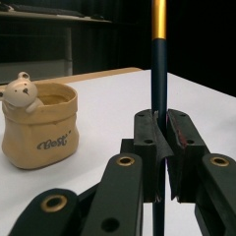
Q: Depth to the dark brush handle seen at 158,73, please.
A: 9.1 centimetres.
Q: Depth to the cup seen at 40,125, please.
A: 22.4 centimetres.
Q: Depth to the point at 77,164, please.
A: 26.1 centimetres.
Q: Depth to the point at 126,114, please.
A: 38.9 centimetres.
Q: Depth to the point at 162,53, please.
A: 9.1 centimetres.
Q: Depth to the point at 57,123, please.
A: 23.4 centimetres.
